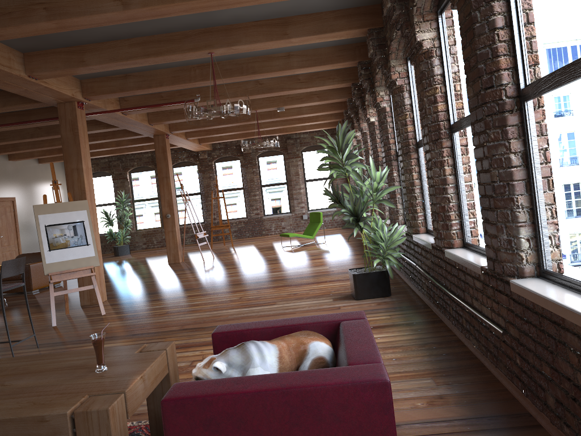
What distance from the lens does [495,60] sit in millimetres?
2827

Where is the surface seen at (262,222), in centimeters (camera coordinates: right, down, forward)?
(-92, 91, 1672)

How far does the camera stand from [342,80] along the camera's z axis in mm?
8801

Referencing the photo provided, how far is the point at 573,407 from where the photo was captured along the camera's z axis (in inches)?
87.3

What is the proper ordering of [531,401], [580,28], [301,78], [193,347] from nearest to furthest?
1. [580,28]
2. [531,401]
3. [193,347]
4. [301,78]

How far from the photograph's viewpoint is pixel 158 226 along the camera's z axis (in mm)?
17076

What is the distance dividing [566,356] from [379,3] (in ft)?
15.3

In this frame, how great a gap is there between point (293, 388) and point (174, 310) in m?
4.93

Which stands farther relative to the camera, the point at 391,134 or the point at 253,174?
the point at 253,174

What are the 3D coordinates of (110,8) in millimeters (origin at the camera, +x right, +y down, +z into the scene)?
(-1622, -1683, 4539)

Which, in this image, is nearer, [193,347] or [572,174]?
[572,174]

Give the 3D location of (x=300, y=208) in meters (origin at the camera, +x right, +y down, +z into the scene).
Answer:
(0.33, 0.46, 16.65)

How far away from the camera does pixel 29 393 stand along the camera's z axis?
7.44ft

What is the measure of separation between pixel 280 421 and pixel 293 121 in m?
11.7

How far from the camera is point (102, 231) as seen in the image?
17.2m

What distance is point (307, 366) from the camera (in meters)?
2.39

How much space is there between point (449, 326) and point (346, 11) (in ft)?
12.1

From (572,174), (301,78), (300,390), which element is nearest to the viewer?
(300,390)

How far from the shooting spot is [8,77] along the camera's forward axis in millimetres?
5987

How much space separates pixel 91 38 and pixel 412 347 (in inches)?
192

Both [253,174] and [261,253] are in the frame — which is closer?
[261,253]

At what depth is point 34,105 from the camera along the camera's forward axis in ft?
25.3

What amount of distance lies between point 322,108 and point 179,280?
5.21 m
